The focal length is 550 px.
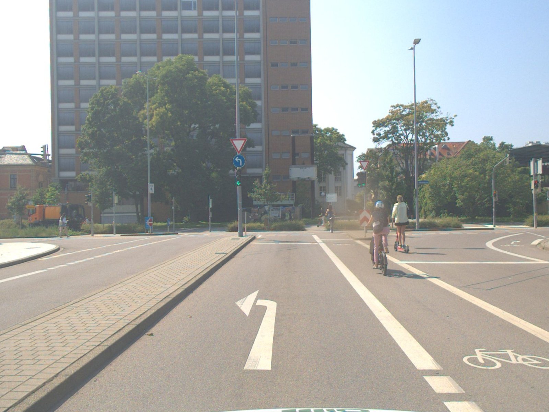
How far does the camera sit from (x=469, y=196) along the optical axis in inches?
2153

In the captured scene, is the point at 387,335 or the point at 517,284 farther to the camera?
the point at 517,284

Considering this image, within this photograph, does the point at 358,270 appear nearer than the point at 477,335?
No

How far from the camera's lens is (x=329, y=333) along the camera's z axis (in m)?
6.80

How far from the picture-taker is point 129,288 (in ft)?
32.1

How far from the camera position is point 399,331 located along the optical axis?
22.5ft

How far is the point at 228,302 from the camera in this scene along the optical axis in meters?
9.01

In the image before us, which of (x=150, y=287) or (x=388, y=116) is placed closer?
(x=150, y=287)

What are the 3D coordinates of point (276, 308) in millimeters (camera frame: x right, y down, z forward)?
(30, 1495, 8469)

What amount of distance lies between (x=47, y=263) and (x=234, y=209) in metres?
55.2

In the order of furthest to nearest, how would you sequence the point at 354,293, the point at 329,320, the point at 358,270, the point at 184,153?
the point at 184,153 → the point at 358,270 → the point at 354,293 → the point at 329,320

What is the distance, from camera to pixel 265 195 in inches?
2159

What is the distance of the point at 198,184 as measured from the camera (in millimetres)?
64536

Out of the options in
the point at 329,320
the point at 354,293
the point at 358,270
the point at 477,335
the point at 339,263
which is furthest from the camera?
the point at 339,263

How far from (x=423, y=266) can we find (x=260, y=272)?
176 inches

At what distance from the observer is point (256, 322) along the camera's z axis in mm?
7516

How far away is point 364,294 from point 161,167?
5544cm

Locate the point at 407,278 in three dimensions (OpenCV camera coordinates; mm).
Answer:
(2873, 1503, 11881)

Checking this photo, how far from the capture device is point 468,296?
31.5 ft

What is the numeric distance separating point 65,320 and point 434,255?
13.0 metres

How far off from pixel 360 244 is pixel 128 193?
5025 cm

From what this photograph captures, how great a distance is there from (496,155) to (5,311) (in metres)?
52.6

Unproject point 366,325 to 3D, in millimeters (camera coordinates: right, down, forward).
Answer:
(1214, 1500, 7250)
